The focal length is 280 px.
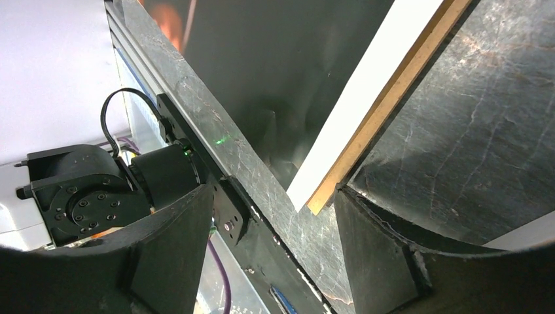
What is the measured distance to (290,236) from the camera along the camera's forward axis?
0.745ft

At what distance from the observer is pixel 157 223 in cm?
9.1

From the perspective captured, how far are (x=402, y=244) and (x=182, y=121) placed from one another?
297 mm

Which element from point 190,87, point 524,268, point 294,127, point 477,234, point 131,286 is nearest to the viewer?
point 524,268

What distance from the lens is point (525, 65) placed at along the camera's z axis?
8.1 centimetres

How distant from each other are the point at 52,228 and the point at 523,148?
30.1 centimetres

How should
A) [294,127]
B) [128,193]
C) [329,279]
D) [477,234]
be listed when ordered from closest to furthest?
[477,234] < [294,127] < [329,279] < [128,193]

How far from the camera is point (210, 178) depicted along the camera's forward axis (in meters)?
0.29

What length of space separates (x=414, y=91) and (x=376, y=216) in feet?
0.17

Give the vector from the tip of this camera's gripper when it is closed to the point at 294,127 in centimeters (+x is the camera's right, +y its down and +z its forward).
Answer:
(1.3, -3.5, 2.0)

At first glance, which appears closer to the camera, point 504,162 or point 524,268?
point 524,268

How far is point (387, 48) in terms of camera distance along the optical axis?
10.8cm

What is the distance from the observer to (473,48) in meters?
0.09

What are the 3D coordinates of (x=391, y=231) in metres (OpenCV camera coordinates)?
(0.034, 0.022, 0.084)

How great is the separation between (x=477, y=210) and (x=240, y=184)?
19.7 cm

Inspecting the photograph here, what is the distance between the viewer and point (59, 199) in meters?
0.22

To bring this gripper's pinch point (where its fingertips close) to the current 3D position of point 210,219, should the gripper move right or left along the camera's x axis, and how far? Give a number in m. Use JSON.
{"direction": "left", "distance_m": 0.032}

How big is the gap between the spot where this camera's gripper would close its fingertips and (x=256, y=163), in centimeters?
8.3

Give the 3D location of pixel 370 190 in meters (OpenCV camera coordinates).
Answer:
(0.048, 0.016, 0.145)

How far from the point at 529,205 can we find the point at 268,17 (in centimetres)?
14.3

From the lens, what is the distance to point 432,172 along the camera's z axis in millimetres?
115

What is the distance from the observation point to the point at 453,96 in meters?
0.10

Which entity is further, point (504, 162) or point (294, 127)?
point (294, 127)

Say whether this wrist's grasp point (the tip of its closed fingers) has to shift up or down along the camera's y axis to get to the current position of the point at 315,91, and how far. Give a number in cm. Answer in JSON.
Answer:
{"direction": "up", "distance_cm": 5.1}

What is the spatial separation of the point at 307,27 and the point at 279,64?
30mm

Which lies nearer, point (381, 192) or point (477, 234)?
point (477, 234)

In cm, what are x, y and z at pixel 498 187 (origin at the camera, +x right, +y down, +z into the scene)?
(7.7, 1.0, 9.8)
